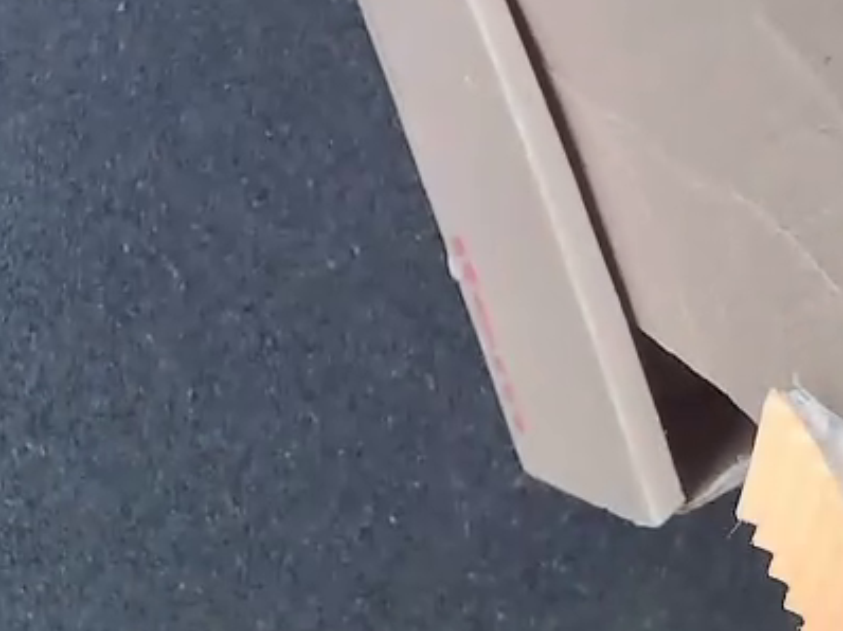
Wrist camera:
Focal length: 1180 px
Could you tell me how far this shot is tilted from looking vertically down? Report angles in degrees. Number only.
9
